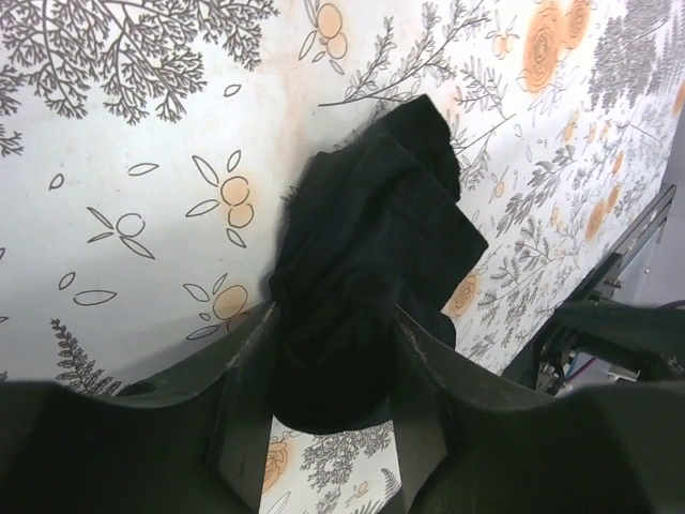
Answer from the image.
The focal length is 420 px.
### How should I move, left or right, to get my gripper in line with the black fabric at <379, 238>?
Right

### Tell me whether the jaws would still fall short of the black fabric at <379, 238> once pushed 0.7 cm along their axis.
Yes

